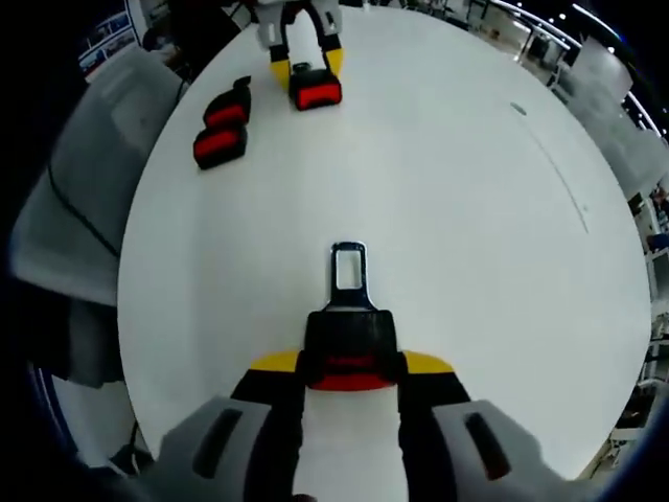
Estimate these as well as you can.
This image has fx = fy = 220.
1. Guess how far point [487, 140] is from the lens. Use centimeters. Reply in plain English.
The camera sees point [487, 140] at a depth of 19.3 centimeters.
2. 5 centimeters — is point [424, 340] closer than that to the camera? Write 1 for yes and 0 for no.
0
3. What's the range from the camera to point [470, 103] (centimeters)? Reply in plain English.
The camera sees point [470, 103] at a depth of 22.2 centimeters.
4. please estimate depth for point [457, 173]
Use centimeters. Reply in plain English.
The range from the camera to point [457, 173] is 17.3 centimeters.
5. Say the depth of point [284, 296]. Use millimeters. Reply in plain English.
Looking through the camera, point [284, 296] is about 139 millimeters away.
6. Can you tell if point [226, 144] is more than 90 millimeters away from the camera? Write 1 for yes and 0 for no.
1
